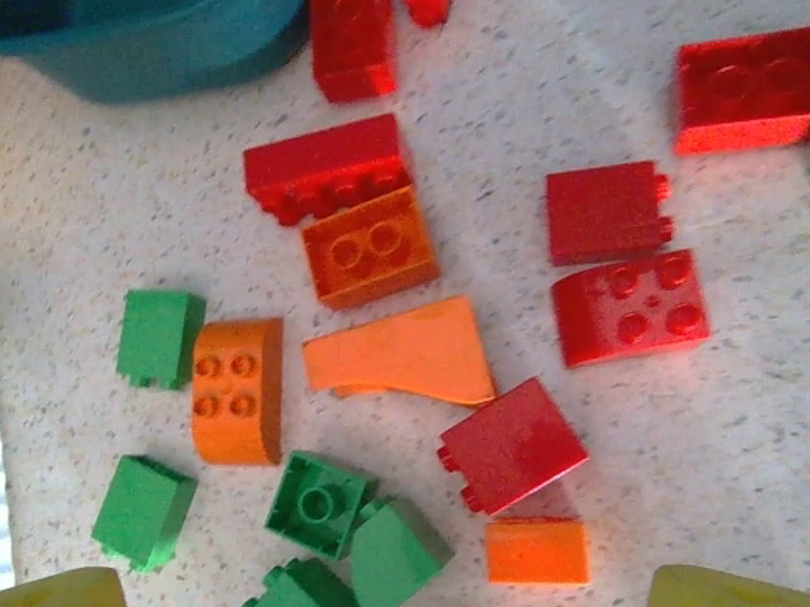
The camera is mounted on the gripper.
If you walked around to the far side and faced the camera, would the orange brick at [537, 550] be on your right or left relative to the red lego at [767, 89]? right
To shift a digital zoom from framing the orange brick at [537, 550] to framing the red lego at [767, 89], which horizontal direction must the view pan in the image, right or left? right
